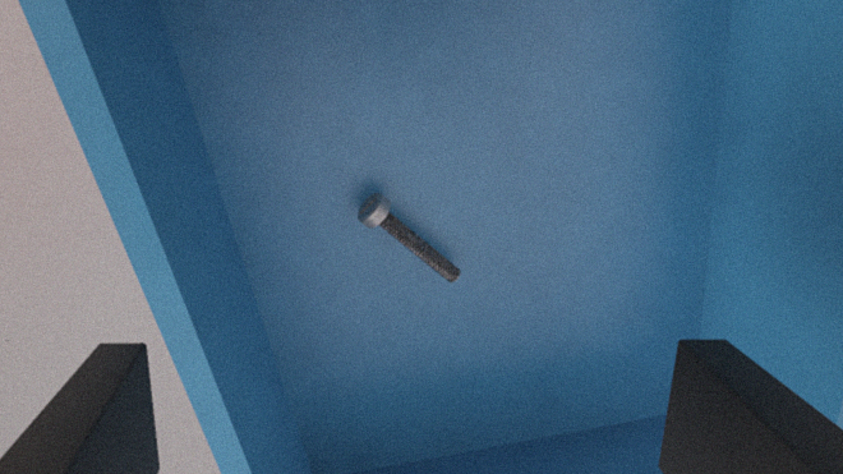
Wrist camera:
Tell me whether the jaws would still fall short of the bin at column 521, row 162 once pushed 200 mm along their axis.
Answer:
no
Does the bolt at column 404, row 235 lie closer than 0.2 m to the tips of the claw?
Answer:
yes
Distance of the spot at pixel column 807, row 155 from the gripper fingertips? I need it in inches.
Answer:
4.4 in from the fingertips.
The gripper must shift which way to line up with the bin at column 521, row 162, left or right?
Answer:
The answer is right.
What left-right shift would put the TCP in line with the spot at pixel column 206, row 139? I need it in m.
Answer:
Should be 0.046 m left.
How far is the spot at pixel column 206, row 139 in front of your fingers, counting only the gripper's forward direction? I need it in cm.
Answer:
Close to 8.4 cm.
